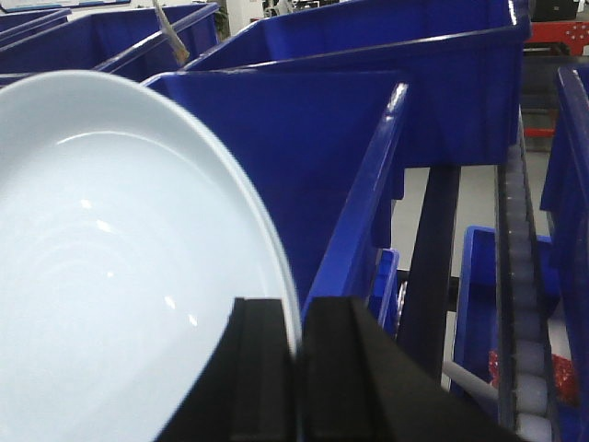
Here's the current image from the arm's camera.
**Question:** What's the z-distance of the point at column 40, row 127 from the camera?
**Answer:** About 6.6 in.

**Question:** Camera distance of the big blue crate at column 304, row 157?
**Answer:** About 24.9 in.

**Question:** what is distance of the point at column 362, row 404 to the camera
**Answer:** About 3.1 in.

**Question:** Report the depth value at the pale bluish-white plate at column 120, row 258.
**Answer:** About 6.9 in.

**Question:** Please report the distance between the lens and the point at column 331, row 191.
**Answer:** About 25.4 in.

